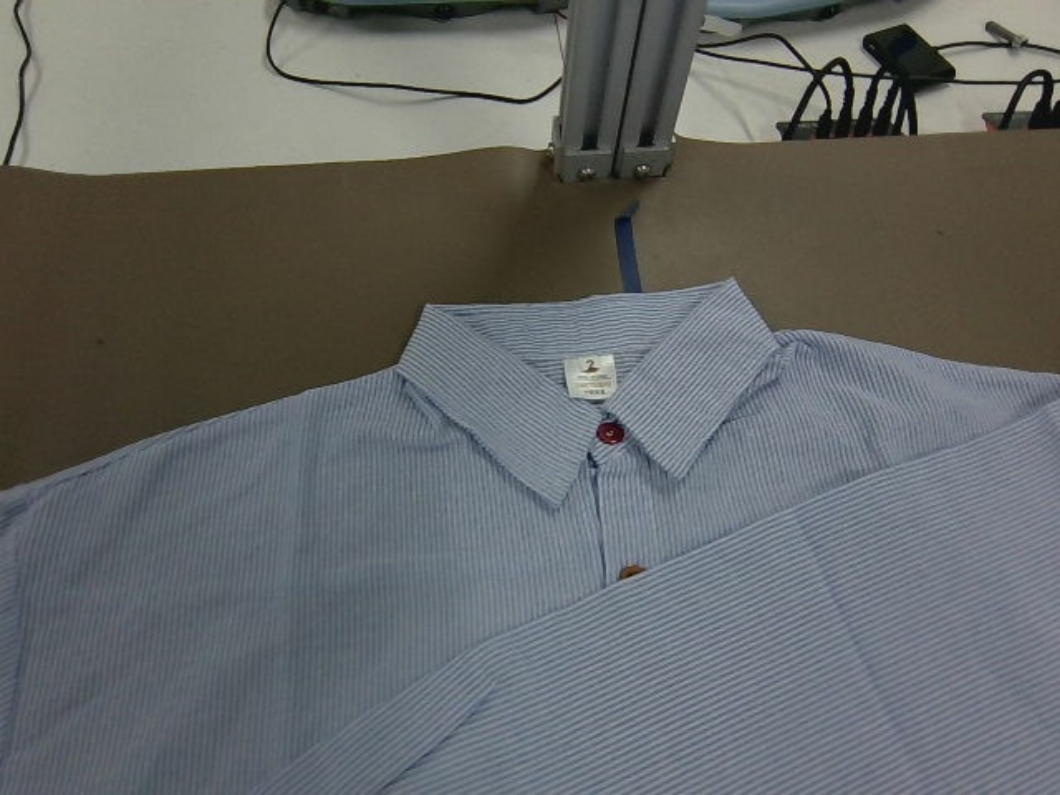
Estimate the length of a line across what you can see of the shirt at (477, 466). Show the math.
Actual span ~ 15.5 cm
Edge pixels: (417, 328), (543, 616)
Span in pixels = sqrt((543 - 417)**2 + (616 - 328)**2) = 314 px
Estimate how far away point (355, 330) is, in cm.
39.7
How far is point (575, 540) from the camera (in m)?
0.345
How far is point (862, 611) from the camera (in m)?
0.333
